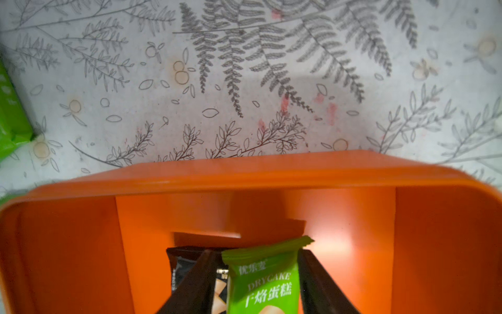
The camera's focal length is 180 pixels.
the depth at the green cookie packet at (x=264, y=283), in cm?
9.7 cm
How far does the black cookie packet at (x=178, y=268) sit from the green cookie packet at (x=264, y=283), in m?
0.055 m
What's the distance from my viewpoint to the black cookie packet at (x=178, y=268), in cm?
11.1 cm
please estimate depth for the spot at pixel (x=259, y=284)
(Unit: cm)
9.7 cm
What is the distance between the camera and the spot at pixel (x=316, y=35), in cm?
10.2 cm
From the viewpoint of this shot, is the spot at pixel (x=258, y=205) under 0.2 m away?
yes
